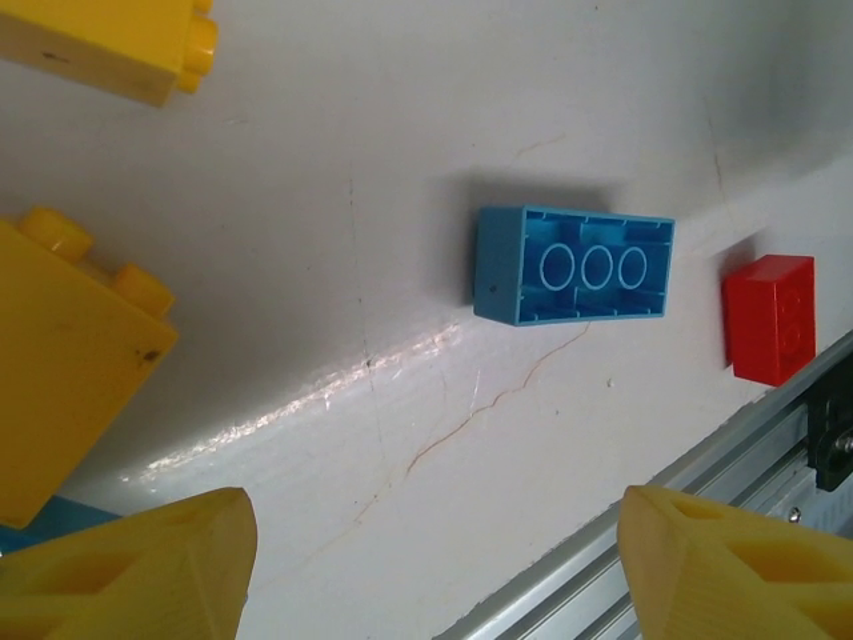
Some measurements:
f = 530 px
(1) If someone looked at this image through the back of the sheet, on which side of the blue lego at column 552, row 266 would they see the red lego at column 768, row 296, right or left?
Solution: left
(2) In a list sorted by increasing x-coordinate, would an object exactly at the image centre come before or after the red lego at column 768, row 296?
Solution: before
